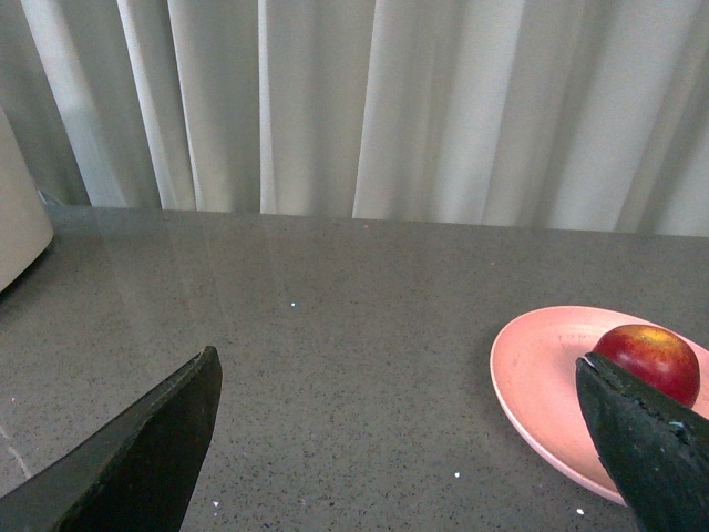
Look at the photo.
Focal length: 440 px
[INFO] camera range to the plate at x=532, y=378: 42.1 cm
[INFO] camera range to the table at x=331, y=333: 48.7 cm
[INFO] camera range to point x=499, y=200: 68.7 cm
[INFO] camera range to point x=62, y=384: 42.4 cm
